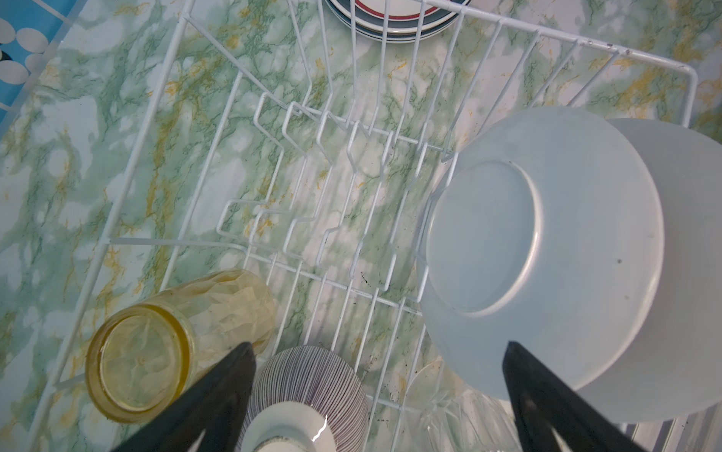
For this image, is the yellow tumbler at <173, 344> less than 3 inches away from the camera?
a. No
b. Yes
a

For this image, is point <150, 33> less than 5 inches away from the camera?
a. No
b. Yes
a

For this image, is point <543, 156> less than 10 inches away from the camera?
a. Yes
b. No
a

For this image, is point <469, 305> less than 3 inches away from the camera?
a. No
b. Yes
a

For this image, is point <521, 218> less than 3 inches away from the camera?
a. No
b. Yes
a

For this image, is point <239, 120> less than 30 inches away from the camera?
a. No
b. Yes
b

Say which is nearer to the lens: point <660, 396> or point <399, 134>.
a. point <399, 134>
b. point <660, 396>
b

